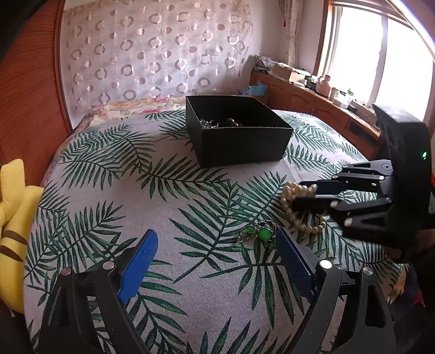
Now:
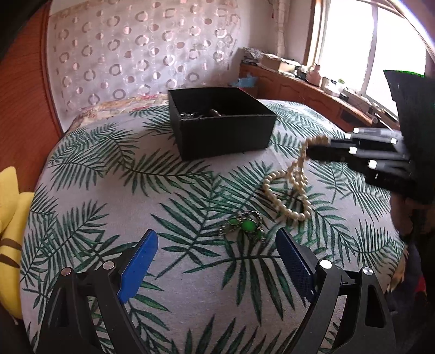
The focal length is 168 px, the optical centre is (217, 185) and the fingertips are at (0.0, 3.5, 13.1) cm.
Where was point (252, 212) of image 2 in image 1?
[267, 222]
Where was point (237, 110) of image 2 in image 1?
[253, 120]
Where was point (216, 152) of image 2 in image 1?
[233, 161]
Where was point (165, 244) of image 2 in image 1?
[183, 248]
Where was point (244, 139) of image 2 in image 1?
[261, 150]
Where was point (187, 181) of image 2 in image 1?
[205, 188]
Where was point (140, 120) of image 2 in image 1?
[155, 123]
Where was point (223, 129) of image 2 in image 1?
[241, 139]
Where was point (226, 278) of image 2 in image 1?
[243, 284]
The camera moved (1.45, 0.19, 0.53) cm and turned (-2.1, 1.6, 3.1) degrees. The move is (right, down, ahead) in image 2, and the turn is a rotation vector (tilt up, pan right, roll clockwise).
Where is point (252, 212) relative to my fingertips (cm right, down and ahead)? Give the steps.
Match in image 1: (267, 222)
Lens distortion: too large to triangulate
Depth by eye ≈ 16.1 cm
Right of the camera = (x - centre x) × depth / focal length = (252 - 217) × 16.1 / 168 = 3.4 cm
Down from the camera = (y - centre y) × depth / focal length = (212 - 185) × 16.1 / 168 = 2.6 cm
From the fingertips = (right, down, depth) - fingertips = (3.4, 2.6, 16.1) - (0.0, 3.5, 13.1) = (3.4, -0.9, 3.0) cm
Would closing now pinch that exact spot? no
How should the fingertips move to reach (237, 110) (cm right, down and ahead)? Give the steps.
Match in image 1: (253, 120)
Lens distortion: small
Without the rotation = (253, 120) rotated by (2.1, -1.6, -3.1) degrees = (245, 111)
Shift in x = 245 - 237 = 8 px, too small to triangulate
Depth by eye ≈ 28.2 cm
Right of the camera ≈ 3.6 cm
Down from the camera ≈ -13.6 cm
From the fingertips = (right, down, depth) - fingertips = (3.6, -13.6, 28.2) - (0.0, 3.5, 13.1) = (3.6, -17.1, 15.1) cm
Would closing now pinch that exact spot? no
